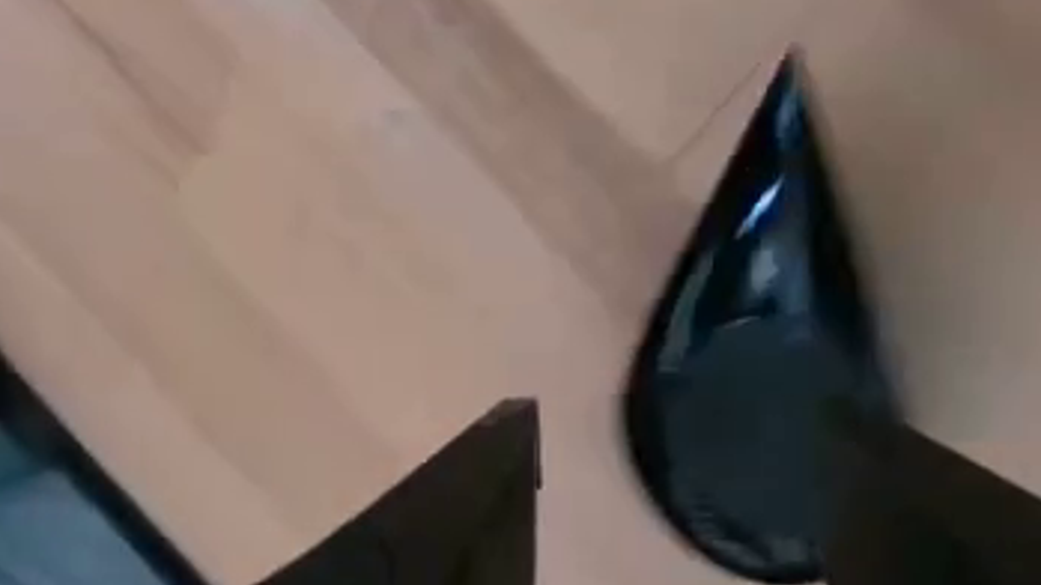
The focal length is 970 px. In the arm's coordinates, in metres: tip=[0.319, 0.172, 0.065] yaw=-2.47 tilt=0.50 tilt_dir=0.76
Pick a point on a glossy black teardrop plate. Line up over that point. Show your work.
Glossy black teardrop plate: at (747, 365)
Where the gripper would land: (796, 275)
Error right in the picture ~ -0.007 m
Error up in the picture ~ -0.018 m
Picture right, in the arm's axes = (cos(yaw), sin(yaw)) = (cos(-2.47), sin(-2.47)) = (-0.783, -0.622)
Picture up, in the arm's axes = (-sin(yaw), cos(yaw)) = (0.622, -0.783)
Move = error right * picture right + error up * picture up = -0.007 * (-0.783, -0.622) + (-0.018) * (0.622, -0.783) = (-0.006, 0.018) m
Goal = tip + move = (0.319, 0.172) + (-0.006, 0.018) = (0.313, 0.190) m
Length of the move = sqrt((-0.006)**2 + 0.018**2) = 0.019 m
Lined up to begin with (within 0.02 m)? 0.019 < 0.02, so yes
